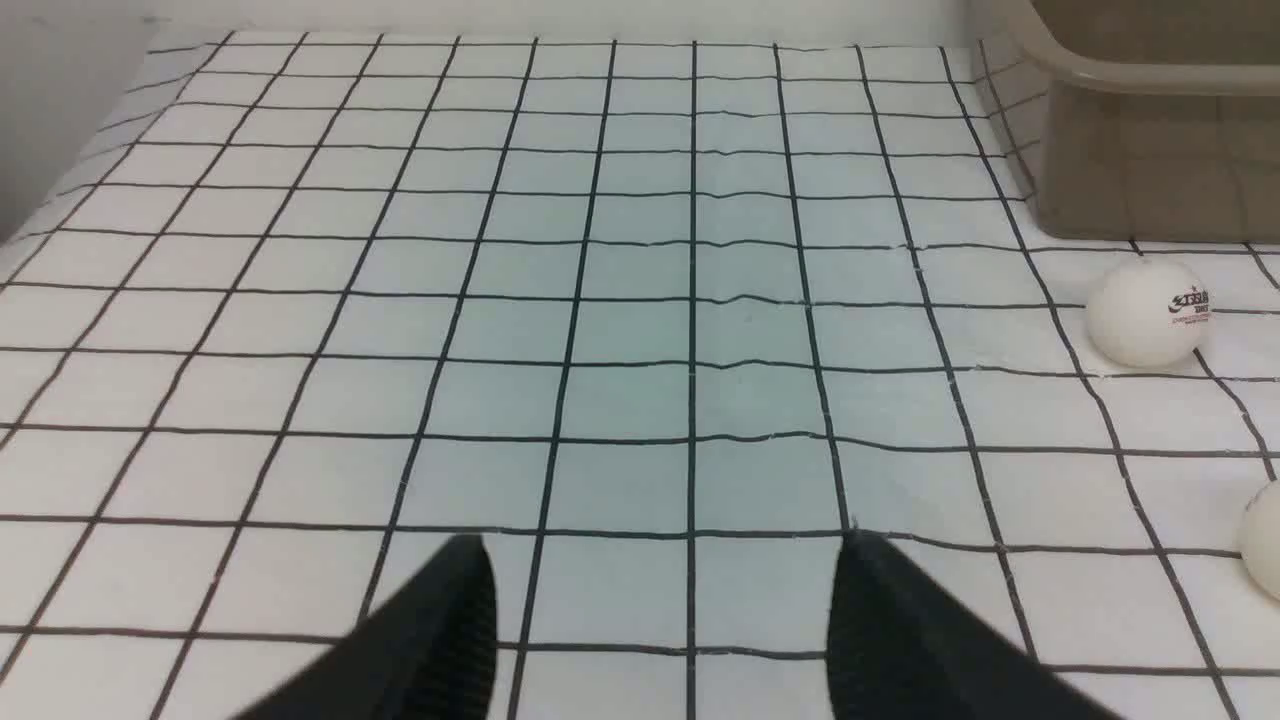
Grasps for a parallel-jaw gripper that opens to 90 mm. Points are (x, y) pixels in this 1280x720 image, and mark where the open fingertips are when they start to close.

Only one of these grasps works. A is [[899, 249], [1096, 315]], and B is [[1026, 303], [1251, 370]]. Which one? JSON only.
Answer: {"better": "B", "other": "finger_hits_object"}

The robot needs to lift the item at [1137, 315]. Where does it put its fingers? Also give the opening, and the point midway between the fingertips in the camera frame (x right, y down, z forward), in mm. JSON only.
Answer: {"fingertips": [[1071, 327], [1204, 344]], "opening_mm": 47, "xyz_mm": [185, -13, 340]}

